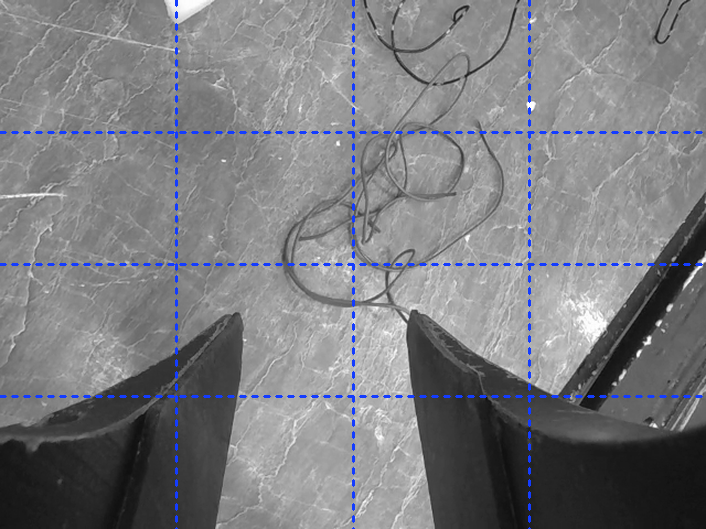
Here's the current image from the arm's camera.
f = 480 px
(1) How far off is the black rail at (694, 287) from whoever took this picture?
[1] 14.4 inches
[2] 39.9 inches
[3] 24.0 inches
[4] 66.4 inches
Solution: 1
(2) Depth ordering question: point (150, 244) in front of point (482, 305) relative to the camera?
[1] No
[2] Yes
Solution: 2
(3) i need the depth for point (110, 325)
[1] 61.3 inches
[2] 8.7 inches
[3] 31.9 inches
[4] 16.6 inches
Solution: 2
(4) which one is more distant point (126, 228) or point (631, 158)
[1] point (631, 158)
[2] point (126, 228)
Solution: 1
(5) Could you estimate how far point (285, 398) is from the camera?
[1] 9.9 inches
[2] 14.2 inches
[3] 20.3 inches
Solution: 1
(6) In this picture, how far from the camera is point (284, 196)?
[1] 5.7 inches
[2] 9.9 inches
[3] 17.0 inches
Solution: 2
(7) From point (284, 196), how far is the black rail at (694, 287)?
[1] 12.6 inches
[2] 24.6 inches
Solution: 1
